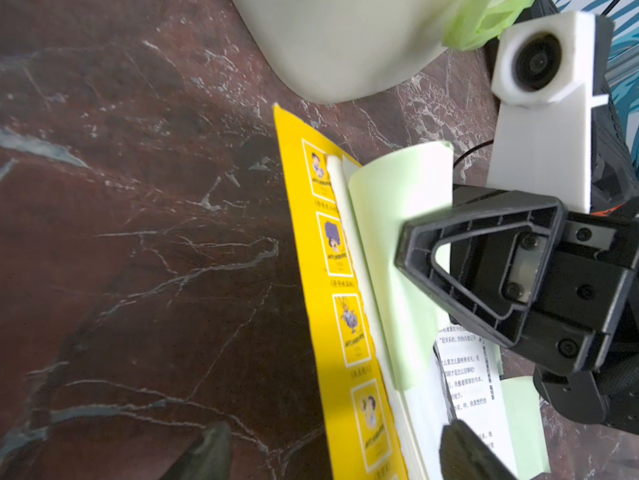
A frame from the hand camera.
- Is the pale green sticky note near [519, 393] left or right of the gripper, and by how much in m?
- 0.171m right
- distance camera the pale green sticky note near [519, 393]
I need it in m.
- ~0.292m
